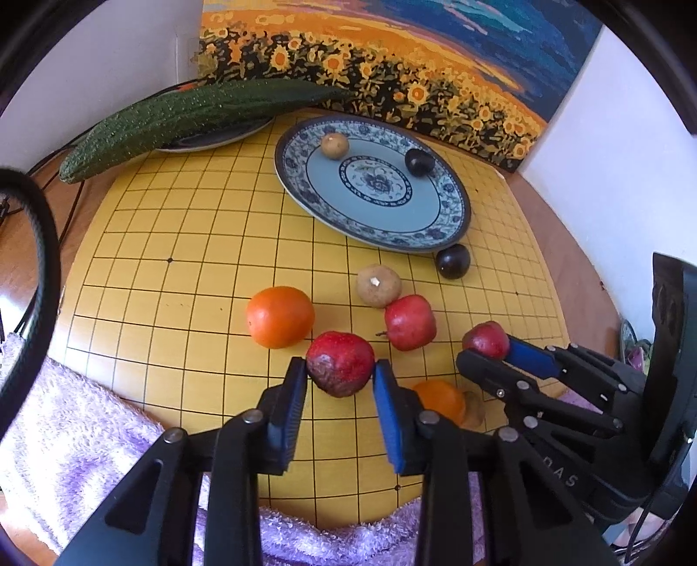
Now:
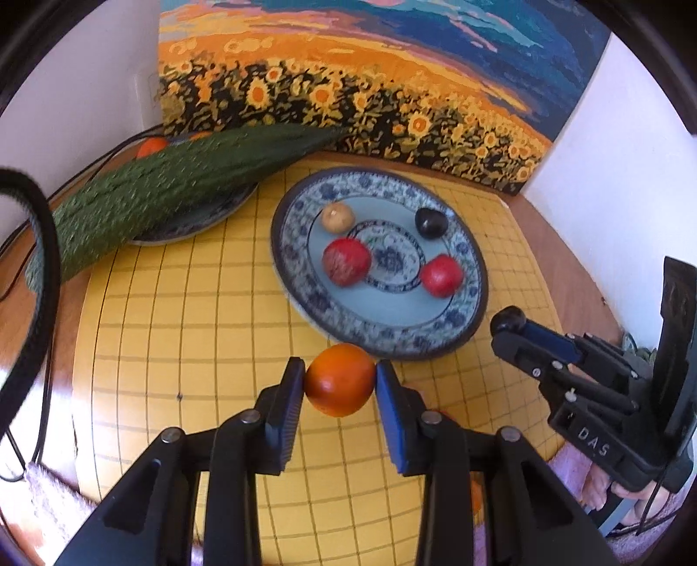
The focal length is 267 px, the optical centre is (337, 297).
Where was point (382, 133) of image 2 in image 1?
[384, 98]
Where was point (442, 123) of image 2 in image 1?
[439, 94]
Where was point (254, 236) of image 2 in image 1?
[263, 155]
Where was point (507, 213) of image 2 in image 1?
[503, 184]
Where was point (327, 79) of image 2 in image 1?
[338, 50]
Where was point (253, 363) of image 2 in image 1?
[242, 238]
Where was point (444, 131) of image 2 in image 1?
[441, 101]
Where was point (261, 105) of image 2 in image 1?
[282, 67]
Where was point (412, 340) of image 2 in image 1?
[391, 239]
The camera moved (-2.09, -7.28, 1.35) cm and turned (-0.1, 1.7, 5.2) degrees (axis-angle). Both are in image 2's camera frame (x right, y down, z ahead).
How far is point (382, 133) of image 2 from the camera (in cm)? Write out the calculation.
Same point in image 1: (384, 98)
Lens distortion: too large to triangulate
Depth: about 24.9 cm
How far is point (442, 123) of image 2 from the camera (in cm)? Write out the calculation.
Same point in image 1: (439, 94)
Lens distortion: too large to triangulate
Depth: about 23.8 cm
